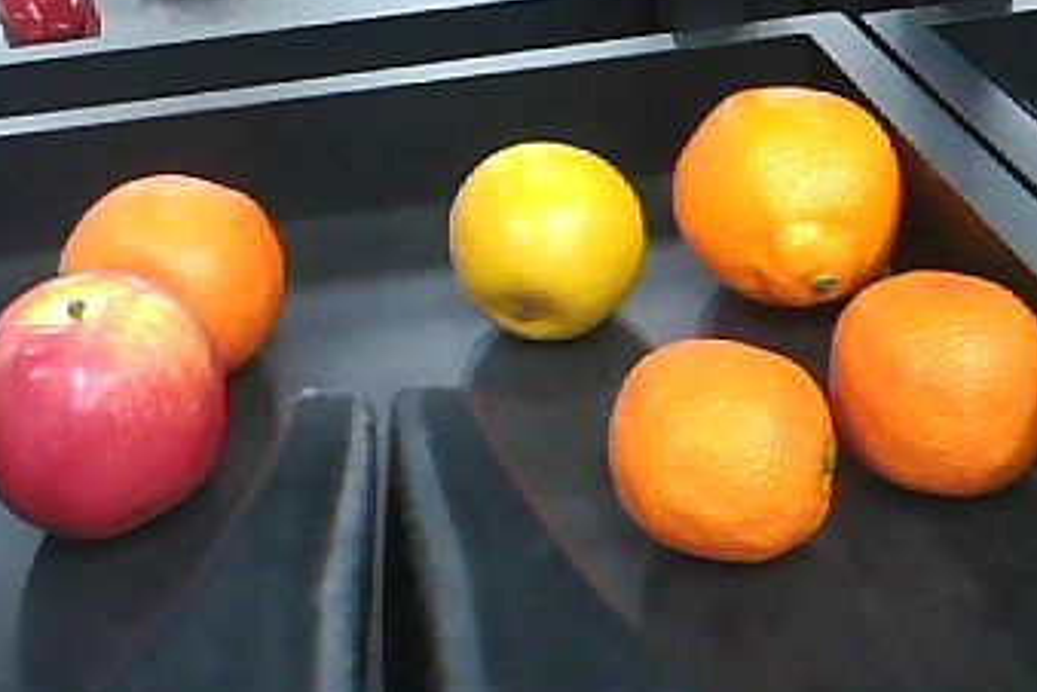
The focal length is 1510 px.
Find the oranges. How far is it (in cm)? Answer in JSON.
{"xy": [723, 448], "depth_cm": 48.0}
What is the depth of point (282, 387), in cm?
64.6
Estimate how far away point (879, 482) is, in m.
0.538
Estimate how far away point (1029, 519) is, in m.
0.513
